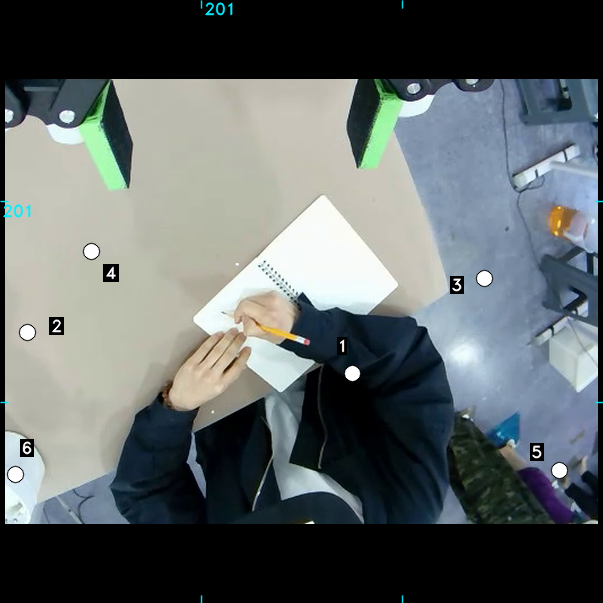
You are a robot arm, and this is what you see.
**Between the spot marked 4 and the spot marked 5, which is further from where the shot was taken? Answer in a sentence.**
Of the spot marked 5 and the spot marked 4, the one farther from the camera is the spot marked 5.

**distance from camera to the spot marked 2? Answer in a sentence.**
The estimated depth of the spot marked 2 from the camera is 55.7 cm.

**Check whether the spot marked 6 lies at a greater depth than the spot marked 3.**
no

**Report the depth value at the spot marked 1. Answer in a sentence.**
The image puts the spot marked 1 at a depth of 65.2 cm.

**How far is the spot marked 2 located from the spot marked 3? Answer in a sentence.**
The actual distance between the spot marked 2 and the spot marked 3 is close to 184.3 cm.

